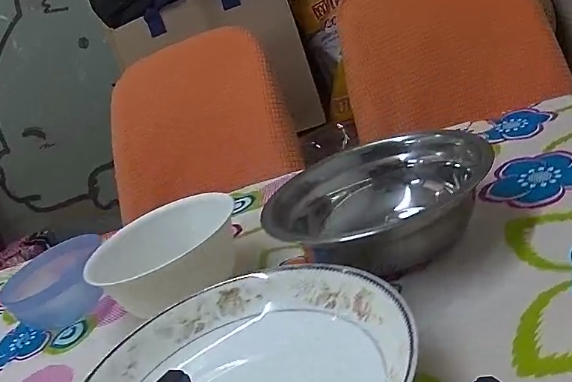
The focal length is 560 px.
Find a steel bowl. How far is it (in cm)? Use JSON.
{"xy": [409, 186], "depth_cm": 35.4}
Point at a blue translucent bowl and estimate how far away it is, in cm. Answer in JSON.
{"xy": [47, 294], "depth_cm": 36.5}
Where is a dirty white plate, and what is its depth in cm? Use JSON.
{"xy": [297, 359], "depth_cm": 27.5}
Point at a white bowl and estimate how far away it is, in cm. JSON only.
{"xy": [180, 261], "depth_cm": 32.0}
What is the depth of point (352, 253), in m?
0.294
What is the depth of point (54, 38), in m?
1.373
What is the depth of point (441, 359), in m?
0.244
